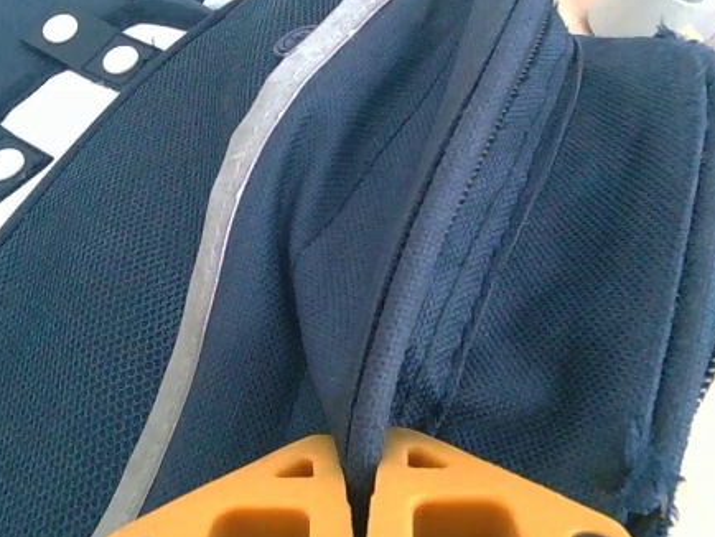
Which object has the greater depth, pixel (223, 81) or the bag at pixel (374, 165)?
pixel (223, 81)
Which object has the greater depth, pixel (303, 277) or pixel (443, 231)?
pixel (303, 277)
Which object has the greater depth, pixel (241, 366) or pixel (119, 266)?
pixel (119, 266)
Depth estimate for pixel (203, 394), please.
4.7 inches
Depth to pixel (671, 224), please.
4.1 inches
Measure the bag at pixel (374, 165) to pixel (223, 81), straight line.
2.4 inches
